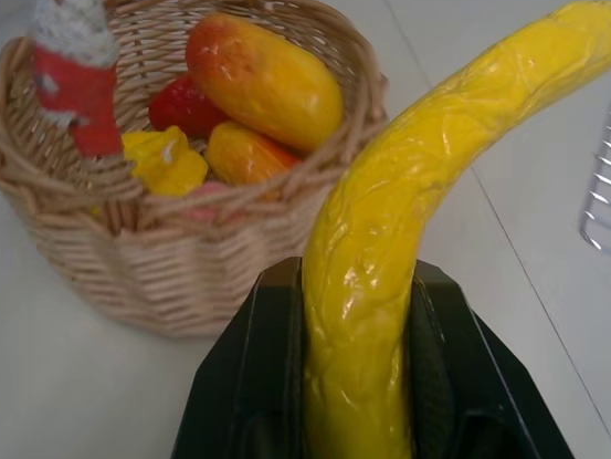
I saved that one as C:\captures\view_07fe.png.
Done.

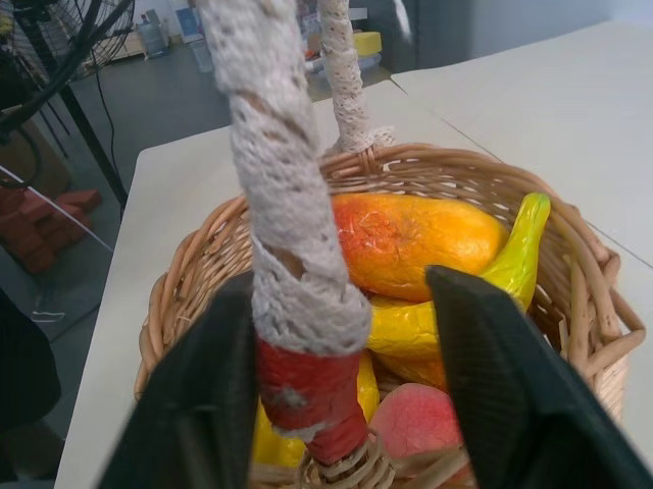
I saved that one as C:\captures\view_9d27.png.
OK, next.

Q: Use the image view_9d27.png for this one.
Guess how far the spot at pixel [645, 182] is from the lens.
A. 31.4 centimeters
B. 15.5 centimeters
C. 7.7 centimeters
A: A. 31.4 centimeters
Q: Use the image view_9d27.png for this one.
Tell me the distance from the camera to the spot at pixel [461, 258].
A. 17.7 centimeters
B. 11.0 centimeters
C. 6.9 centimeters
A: A. 17.7 centimeters
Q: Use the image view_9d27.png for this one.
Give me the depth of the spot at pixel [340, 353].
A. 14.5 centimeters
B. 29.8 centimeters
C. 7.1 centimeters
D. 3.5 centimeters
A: C. 7.1 centimeters
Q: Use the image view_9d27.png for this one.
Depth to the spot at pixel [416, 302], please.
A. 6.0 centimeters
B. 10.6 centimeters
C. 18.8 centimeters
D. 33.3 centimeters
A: C. 18.8 centimeters
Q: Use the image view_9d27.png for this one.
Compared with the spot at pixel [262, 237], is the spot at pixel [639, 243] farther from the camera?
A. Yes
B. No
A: A. Yes
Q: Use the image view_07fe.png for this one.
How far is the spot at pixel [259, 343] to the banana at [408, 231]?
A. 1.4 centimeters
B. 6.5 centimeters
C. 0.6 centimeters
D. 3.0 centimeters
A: D. 3.0 centimeters
